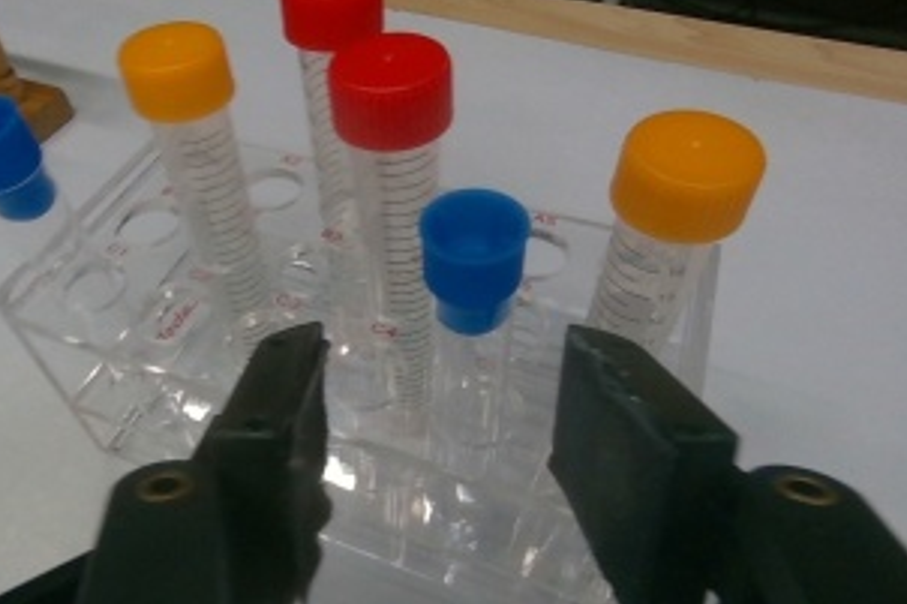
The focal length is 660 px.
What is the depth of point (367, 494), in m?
0.19
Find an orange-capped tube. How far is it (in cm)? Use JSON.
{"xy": [695, 157], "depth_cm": 9.7}
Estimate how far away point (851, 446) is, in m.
0.20
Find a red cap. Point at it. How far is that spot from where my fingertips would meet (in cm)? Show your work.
Where the fingertips would meet: at (429, 379), depth ~ 11.2 cm
Red cap: at (394, 70), depth ~ 10.3 cm
Ahead = object depth - fingertip depth = 10.3 - 11.2 = -0.9 cm
Right of the fingertips ~ -0.6 cm
Down from the fingertips ~ -4.9 cm
Straight-line distance = sqrt(ahead**2 + right**2 + down**2) = sqrt((-0.9)**2 + (-0.6)**2 + (-4.9)**2) = 5.0 cm
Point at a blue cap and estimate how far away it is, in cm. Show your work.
Pixel: (473, 217)
Opposite edges: (476, 190), (476, 335)
Apparent size = 335 - 190 = 145 px
Physical size ~ 2.2 cm
Depth = focal length * physical size / apparent size = 660 * 2.2 / 145 = 10.0 cm
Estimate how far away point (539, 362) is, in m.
0.14
